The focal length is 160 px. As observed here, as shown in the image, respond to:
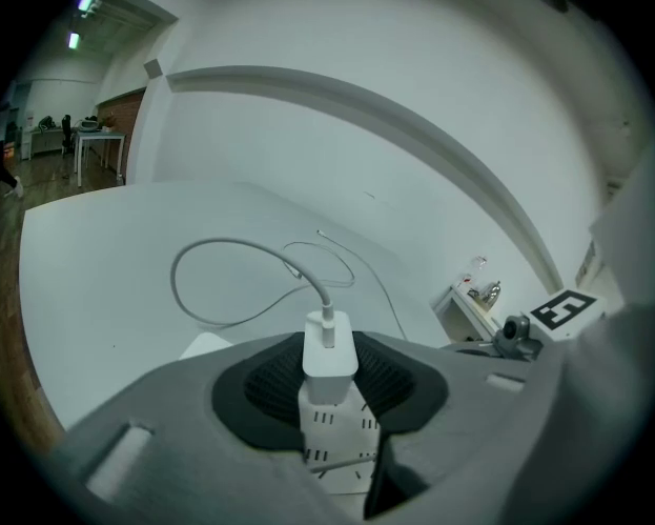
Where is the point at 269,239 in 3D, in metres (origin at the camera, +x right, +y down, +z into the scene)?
(-0.144, -0.058, 0.379)

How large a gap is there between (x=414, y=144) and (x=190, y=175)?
1.794 meters

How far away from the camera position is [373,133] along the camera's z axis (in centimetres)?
76.5

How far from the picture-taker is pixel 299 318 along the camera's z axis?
0.218 meters

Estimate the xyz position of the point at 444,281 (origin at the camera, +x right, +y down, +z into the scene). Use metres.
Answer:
(0.864, 0.145, 1.016)

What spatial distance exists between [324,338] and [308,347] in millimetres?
12

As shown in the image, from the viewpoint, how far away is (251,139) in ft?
2.893

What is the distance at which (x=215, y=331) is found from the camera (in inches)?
5.62

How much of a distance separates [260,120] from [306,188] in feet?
2.066

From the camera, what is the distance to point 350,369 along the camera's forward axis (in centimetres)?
8.0

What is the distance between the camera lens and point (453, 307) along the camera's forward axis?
100.9cm

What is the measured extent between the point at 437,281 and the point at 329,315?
1241 millimetres

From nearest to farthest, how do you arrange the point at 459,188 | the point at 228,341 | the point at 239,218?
the point at 228,341, the point at 239,218, the point at 459,188

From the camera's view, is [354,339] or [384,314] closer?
[354,339]

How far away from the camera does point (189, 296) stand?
0.157m

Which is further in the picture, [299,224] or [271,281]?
[299,224]

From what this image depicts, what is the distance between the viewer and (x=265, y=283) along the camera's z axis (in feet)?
0.805

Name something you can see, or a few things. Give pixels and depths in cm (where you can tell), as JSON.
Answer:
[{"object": "white power strip", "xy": [335, 440]}, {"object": "white charger", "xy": [329, 352], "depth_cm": 8.8}]
